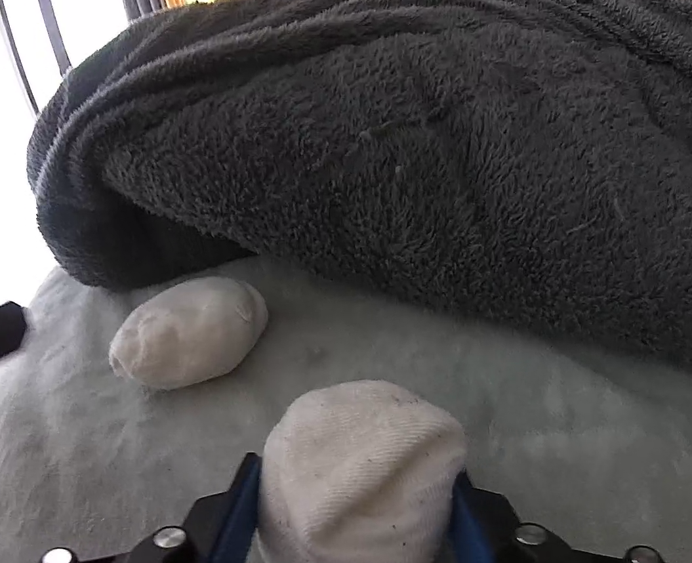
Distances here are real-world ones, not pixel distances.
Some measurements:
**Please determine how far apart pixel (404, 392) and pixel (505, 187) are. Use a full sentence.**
Pixel (505, 187) lies at a distance from pixel (404, 392) of about 9.0 centimetres.

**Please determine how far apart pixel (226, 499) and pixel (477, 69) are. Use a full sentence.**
Pixel (477, 69) lies at a distance from pixel (226, 499) of about 19.2 centimetres.

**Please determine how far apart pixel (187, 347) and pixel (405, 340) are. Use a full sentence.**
Pixel (405, 340) lies at a distance from pixel (187, 347) of about 9.7 centimetres.

